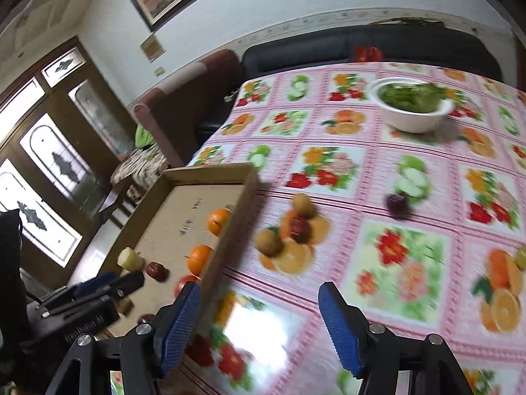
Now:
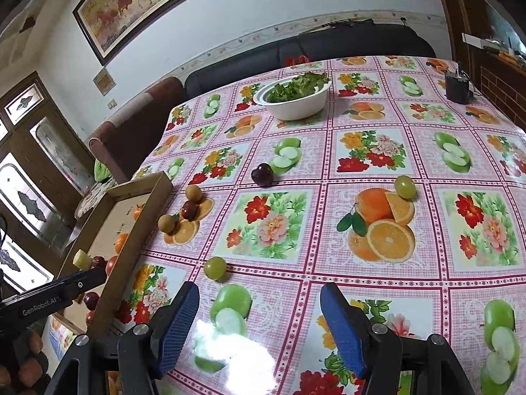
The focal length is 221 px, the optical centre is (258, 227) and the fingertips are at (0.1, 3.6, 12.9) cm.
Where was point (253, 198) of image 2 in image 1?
[384, 230]
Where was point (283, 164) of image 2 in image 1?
[412, 191]
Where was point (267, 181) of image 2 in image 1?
[401, 212]
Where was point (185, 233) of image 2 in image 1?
[294, 260]
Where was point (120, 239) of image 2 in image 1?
[198, 254]
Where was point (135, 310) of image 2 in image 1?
[220, 354]
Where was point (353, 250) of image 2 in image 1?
[481, 318]
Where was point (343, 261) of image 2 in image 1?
[473, 330]
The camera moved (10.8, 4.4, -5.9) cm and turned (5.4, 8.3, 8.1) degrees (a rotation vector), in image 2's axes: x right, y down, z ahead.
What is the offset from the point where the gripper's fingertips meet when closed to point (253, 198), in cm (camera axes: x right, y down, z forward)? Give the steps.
Match in image 1: (384, 230)
Lens distortion: too large to triangulate
Depth ≈ 27.8 cm
Right of the camera = (x - centre x) × depth / focal length = (253 - 258) × 27.8 / 221 = -0.6 cm
Down from the camera = (y - centre y) × depth / focal length = (198 - 227) × 27.8 / 221 = -3.6 cm
From the fingertips = (right, down, depth) - fingertips = (-0.6, -3.6, 27.8) - (0.1, 3.6, 12.9) = (-0.7, -7.2, 14.9) cm
Would closing now pinch that exact spot? no
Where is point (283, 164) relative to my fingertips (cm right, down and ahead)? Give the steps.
Match in image 1: (412, 191)
Lens distortion: too large to triangulate
Depth ≈ 29.8 cm
Right of the camera ≈ 3.5 cm
Down from the camera ≈ -8.9 cm
From the fingertips = (right, down, depth) - fingertips = (3.5, -8.9, 29.8) - (0.1, 3.6, 12.9) = (3.4, -12.5, 16.9) cm
Would closing now pinch that exact spot? no
